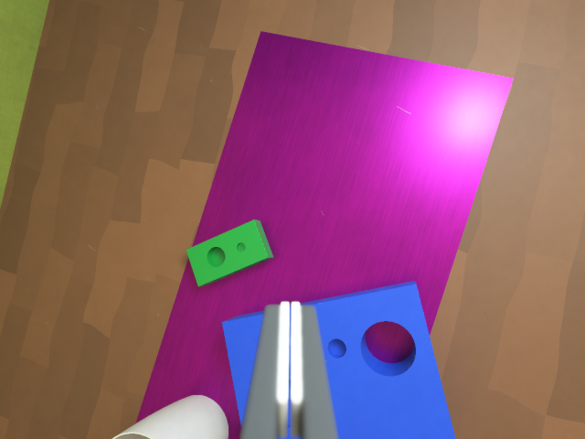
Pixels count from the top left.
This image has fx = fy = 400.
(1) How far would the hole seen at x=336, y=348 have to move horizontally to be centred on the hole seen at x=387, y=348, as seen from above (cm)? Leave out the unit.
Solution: 4.8
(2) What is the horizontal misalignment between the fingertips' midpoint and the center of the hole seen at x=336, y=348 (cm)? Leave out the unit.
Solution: 8.4
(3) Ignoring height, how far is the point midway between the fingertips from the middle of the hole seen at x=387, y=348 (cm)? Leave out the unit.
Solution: 7.4
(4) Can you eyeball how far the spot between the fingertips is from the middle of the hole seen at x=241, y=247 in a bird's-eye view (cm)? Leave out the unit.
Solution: 14.9
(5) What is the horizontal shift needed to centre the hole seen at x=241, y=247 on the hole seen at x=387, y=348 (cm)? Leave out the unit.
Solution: 18.4
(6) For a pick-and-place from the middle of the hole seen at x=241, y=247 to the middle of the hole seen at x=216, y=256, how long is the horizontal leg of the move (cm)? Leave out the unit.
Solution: 3.2
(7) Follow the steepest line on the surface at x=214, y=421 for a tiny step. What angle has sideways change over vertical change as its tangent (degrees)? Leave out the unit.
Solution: 5
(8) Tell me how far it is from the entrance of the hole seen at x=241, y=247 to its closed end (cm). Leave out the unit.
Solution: 0.5
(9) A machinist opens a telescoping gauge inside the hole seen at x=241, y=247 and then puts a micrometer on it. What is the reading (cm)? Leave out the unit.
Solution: 1.0
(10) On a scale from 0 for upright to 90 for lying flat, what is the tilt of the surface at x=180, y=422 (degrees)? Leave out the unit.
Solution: 1
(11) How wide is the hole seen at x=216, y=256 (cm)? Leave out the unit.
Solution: 2.3
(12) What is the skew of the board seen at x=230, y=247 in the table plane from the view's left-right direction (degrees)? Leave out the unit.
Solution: 22
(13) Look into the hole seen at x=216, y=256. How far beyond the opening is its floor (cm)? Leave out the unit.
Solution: 1.3
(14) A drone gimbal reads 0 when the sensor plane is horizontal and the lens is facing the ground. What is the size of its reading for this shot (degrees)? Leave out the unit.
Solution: 16
